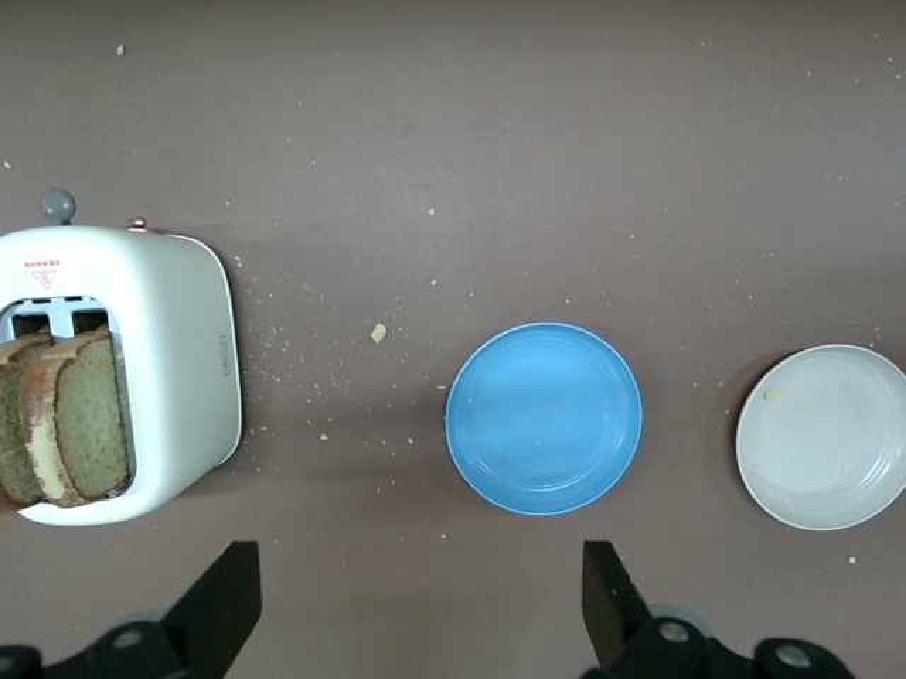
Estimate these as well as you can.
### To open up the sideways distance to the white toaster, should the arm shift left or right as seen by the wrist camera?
Right.

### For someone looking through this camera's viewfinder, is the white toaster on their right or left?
Left.

